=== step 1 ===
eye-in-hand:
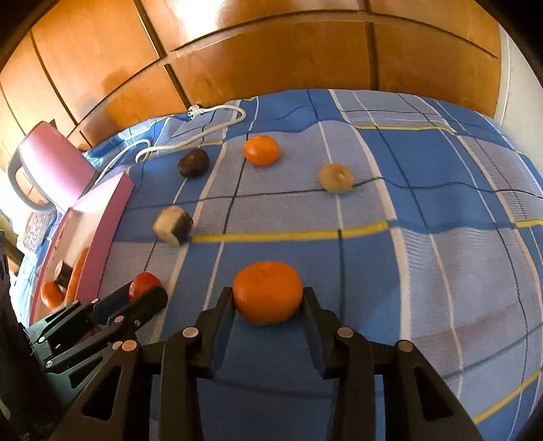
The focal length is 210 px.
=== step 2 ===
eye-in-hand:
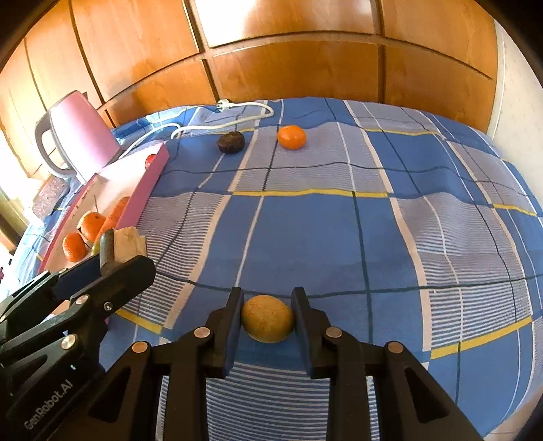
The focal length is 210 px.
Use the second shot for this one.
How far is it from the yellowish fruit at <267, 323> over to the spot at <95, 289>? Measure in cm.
8.4 cm
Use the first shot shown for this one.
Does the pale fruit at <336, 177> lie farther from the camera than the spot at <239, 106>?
Nope
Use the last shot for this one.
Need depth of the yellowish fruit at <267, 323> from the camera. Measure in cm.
9.6 cm
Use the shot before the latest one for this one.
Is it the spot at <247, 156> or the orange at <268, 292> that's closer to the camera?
The orange at <268, 292>
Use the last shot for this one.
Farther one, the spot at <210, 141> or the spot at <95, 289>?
The spot at <210, 141>
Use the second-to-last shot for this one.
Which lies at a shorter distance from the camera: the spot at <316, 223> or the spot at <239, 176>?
The spot at <316, 223>
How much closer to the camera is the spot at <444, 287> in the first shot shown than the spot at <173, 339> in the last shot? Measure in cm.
2.9 cm
